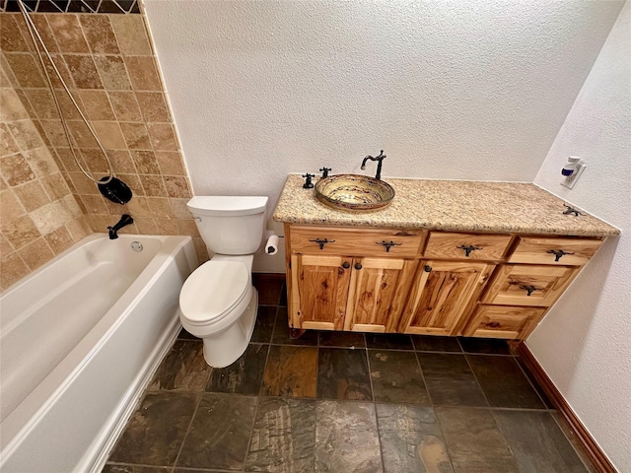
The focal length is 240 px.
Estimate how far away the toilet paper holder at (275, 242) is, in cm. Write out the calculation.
Opposite edges: (277, 234), (268, 255)
Actual size ≈ 11.8 cm
Size in pixels = √((277 - 268)² + (255 - 234)²) = 23 px
Depth = focal length · actual size / size in pixels = 240 · 11.8 / 23 = 123.1 cm
